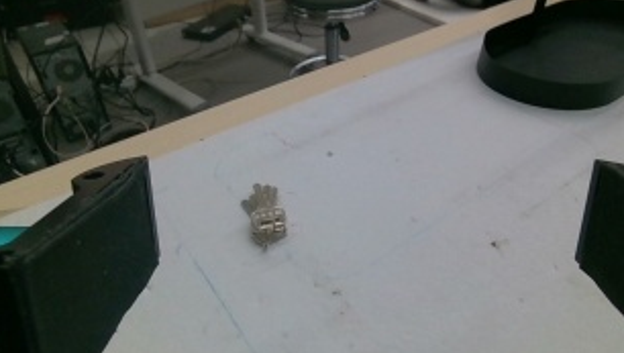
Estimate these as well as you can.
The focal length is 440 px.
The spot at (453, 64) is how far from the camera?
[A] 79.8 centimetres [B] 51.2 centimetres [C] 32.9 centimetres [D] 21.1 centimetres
B

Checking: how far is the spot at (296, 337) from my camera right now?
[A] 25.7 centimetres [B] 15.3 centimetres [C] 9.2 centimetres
A

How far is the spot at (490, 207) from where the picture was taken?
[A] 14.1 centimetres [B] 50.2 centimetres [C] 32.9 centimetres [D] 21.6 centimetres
C

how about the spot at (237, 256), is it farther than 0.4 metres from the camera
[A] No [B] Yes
A

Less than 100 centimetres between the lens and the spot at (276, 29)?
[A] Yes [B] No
B

